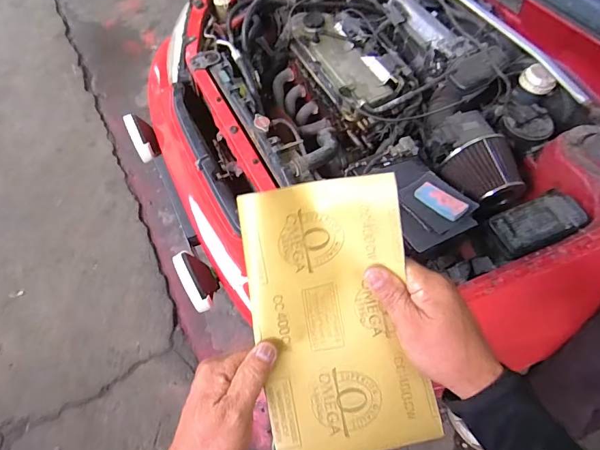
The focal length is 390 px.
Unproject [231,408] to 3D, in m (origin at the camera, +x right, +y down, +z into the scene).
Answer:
(-0.054, 0.141, 0.302)

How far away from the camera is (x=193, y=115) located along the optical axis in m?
1.233

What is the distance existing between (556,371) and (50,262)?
64.64 inches

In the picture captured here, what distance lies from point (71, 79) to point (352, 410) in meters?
2.265

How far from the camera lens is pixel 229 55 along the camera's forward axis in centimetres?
120.8

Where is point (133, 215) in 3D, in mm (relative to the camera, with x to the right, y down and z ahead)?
(-702, -39, 1601)

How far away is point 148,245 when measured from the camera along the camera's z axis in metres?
1.528

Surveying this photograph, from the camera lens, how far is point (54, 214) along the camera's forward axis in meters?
1.588

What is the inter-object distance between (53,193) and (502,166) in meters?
1.688

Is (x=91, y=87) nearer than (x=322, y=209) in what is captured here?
No

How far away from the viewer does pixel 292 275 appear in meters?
0.333

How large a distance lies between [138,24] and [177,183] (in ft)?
5.354

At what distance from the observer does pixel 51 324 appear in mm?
1314

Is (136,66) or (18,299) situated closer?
(18,299)

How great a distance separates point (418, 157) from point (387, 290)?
0.751 metres

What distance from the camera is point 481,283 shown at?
2.722ft

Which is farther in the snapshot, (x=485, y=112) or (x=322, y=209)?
(x=485, y=112)

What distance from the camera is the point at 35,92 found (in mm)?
1878

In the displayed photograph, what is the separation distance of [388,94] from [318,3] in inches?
20.72

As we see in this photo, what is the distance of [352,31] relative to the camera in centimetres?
119.8

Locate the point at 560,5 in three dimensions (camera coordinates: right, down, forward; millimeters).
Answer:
(658, -561, 1055)

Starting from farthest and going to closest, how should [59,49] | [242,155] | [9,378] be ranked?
1. [59,49]
2. [9,378]
3. [242,155]

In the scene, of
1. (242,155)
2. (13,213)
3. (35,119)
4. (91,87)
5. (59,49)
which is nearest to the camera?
(242,155)
